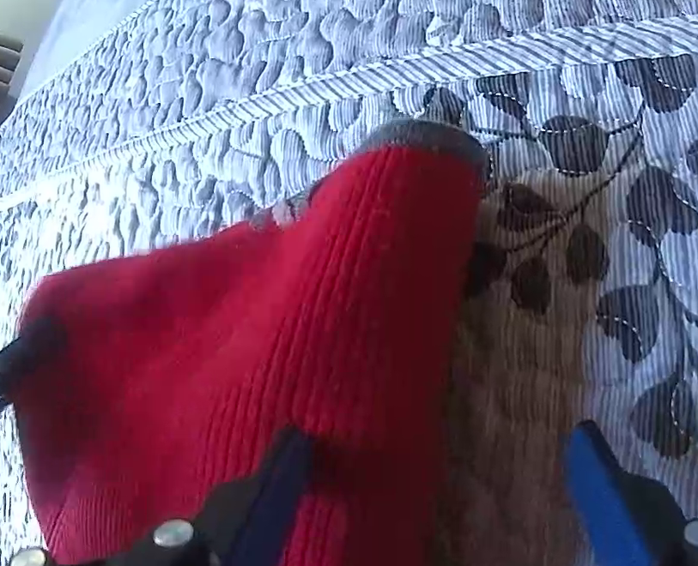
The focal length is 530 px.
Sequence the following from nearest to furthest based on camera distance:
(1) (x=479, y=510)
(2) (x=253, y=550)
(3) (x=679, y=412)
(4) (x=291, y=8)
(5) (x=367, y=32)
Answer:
(2) (x=253, y=550) → (3) (x=679, y=412) → (1) (x=479, y=510) → (5) (x=367, y=32) → (4) (x=291, y=8)

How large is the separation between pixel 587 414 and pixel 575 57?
0.110 metres

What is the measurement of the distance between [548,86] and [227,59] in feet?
0.630

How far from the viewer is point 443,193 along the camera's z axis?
143 mm

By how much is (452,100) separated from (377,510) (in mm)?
133

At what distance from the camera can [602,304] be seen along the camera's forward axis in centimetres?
12.9

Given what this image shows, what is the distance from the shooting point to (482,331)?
150mm

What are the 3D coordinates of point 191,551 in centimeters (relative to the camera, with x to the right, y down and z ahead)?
(-2.7, 4.3, 7.6)

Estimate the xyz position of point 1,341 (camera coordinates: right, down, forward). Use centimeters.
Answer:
(-32.3, 4.8, 40.8)

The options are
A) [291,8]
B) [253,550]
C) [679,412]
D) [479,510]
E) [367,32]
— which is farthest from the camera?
[291,8]

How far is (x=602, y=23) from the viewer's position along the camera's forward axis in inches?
5.58

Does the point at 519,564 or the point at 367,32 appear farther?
the point at 367,32

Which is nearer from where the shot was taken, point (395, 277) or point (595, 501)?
point (595, 501)

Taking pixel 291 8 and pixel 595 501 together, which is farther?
pixel 291 8

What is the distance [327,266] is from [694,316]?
0.315ft

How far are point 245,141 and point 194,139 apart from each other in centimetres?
4.8

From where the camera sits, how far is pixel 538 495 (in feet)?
0.424

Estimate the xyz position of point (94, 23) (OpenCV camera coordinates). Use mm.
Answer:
(-283, -276, 473)

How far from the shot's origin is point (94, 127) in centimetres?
37.4

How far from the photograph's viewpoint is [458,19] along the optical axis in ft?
0.587

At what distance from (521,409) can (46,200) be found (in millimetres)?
424

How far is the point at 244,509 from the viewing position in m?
0.089

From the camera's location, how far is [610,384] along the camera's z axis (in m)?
0.123
